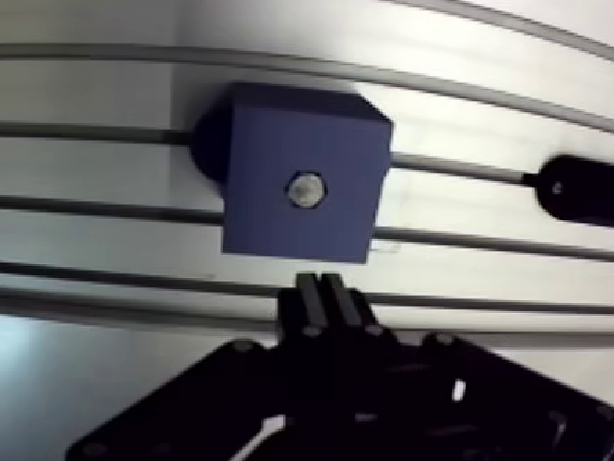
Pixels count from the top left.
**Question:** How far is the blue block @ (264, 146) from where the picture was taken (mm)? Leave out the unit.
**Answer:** 239

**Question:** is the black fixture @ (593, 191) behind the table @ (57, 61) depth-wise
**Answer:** Yes

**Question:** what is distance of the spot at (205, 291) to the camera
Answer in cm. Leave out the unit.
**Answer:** 35.1

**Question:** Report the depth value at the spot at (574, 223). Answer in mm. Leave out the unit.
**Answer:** 363

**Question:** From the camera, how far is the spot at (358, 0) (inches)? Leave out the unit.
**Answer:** 11.0

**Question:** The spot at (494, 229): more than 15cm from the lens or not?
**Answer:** Yes

